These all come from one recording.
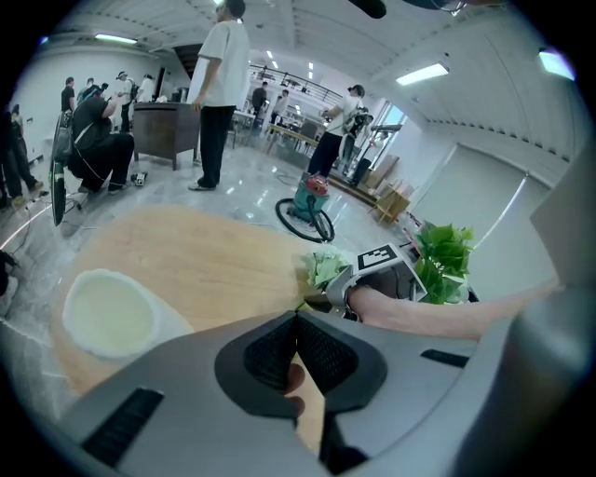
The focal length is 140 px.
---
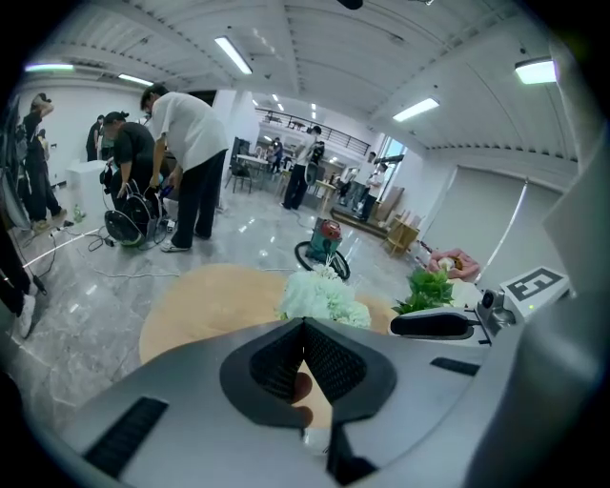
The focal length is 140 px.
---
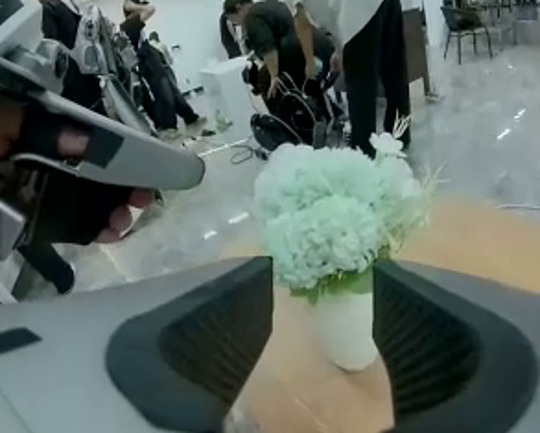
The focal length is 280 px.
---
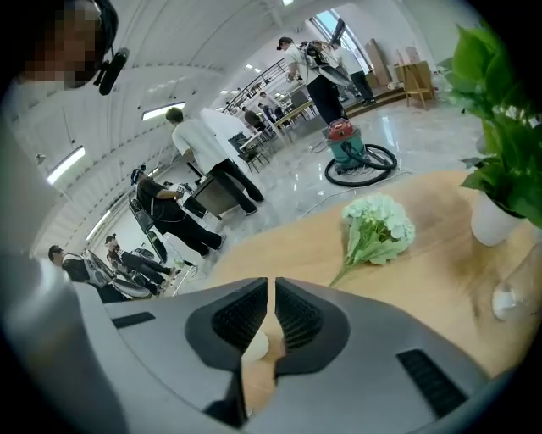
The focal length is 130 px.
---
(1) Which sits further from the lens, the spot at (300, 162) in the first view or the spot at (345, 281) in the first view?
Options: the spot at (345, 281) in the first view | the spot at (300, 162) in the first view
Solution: the spot at (300, 162) in the first view
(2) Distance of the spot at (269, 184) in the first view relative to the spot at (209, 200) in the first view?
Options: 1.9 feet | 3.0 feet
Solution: 3.0 feet
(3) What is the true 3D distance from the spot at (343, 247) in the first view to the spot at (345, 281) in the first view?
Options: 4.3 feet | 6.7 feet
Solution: 4.3 feet
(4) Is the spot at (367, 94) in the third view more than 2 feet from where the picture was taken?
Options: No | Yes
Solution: Yes
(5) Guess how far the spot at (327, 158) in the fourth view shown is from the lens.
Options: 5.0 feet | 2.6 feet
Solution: 5.0 feet
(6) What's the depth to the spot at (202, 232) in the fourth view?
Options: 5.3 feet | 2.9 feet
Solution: 5.3 feet
